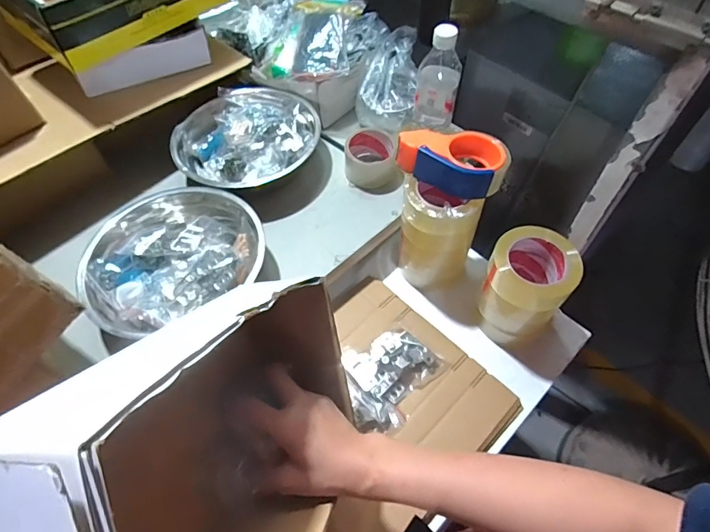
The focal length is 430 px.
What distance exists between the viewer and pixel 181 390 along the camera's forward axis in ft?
1.283

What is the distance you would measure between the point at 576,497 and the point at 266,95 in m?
0.763

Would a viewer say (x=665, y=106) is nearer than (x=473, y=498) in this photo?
No

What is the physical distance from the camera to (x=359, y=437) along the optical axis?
0.407 metres

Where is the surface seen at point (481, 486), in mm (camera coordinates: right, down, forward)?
(107, 188, 363)

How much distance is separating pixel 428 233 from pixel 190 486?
43.0 cm

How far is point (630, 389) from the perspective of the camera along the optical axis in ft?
4.199

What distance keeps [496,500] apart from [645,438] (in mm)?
1109

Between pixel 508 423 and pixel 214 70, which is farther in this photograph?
pixel 214 70

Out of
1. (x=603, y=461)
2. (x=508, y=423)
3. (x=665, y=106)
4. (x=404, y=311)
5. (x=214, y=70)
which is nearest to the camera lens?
(x=665, y=106)

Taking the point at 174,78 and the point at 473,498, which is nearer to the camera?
the point at 473,498

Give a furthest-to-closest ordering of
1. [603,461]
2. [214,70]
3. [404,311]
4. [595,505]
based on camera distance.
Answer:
[603,461]
[214,70]
[404,311]
[595,505]

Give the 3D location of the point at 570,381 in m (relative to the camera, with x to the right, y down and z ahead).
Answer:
(0.678, 0.362, 1.340)

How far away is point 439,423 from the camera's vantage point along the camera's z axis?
1.984 ft

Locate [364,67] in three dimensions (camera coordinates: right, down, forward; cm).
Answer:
(1.8, -36.9, 79.3)

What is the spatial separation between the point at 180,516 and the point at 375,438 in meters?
0.178

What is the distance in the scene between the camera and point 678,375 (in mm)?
1215

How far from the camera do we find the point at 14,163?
621 millimetres

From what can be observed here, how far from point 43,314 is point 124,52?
47.1 centimetres

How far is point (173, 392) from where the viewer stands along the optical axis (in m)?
0.387

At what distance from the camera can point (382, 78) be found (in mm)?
782

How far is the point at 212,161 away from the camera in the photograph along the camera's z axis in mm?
732

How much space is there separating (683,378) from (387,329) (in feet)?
3.425
